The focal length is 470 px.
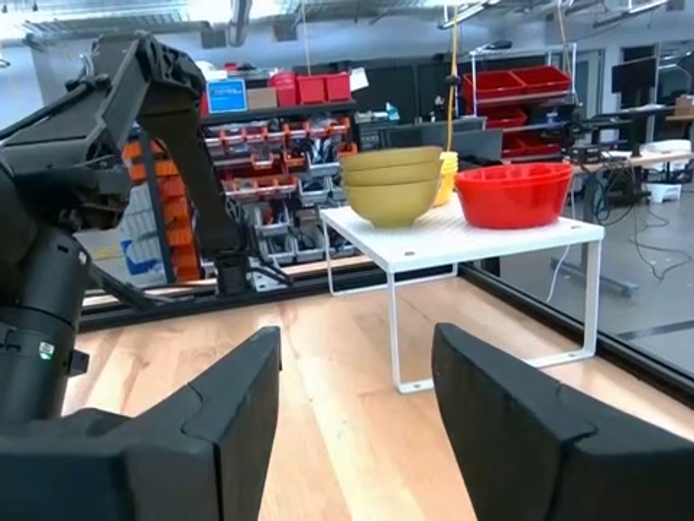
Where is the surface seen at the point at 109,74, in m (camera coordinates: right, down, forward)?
(-0.187, -0.146, 0.350)

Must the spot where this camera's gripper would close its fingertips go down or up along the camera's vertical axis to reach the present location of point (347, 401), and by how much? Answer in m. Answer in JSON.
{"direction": "down", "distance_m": 0.119}

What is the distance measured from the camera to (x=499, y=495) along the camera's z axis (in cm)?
7.7

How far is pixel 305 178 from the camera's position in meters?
2.565

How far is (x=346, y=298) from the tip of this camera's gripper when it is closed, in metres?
0.635

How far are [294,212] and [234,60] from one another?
2.857 m

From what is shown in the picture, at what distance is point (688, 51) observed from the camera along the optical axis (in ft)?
16.592

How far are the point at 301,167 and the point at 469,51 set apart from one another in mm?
3326

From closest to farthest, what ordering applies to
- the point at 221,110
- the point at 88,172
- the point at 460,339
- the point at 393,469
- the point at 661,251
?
the point at 460,339
the point at 88,172
the point at 393,469
the point at 221,110
the point at 661,251

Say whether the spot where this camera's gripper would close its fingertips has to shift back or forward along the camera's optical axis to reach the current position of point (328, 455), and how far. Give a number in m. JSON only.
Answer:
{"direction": "forward", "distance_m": 0.272}

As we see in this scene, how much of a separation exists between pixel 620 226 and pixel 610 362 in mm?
4117

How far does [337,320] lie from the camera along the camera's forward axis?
2.167 ft

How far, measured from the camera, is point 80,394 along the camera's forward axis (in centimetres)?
50.7

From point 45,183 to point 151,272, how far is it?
3.264m

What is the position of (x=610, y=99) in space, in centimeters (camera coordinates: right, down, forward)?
(274.9, -169.1, 511.9)

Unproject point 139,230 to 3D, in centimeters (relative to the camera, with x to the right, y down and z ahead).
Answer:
(-144.7, -20.7, 311.7)

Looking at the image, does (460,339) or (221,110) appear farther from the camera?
(221,110)

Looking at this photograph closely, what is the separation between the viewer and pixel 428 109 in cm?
504.0

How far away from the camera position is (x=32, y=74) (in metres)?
4.549

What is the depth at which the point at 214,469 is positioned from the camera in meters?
0.056

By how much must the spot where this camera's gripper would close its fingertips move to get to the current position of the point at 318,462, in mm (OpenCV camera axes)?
(-24, 144, 265)

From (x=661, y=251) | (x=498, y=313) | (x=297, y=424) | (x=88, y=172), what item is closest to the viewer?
(x=88, y=172)

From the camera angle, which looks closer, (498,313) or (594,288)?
(594,288)

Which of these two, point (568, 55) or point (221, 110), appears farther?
point (568, 55)

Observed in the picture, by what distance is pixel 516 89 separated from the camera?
4794mm

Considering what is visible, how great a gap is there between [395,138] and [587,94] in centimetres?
330.3

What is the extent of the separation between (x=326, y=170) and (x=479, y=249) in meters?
2.141
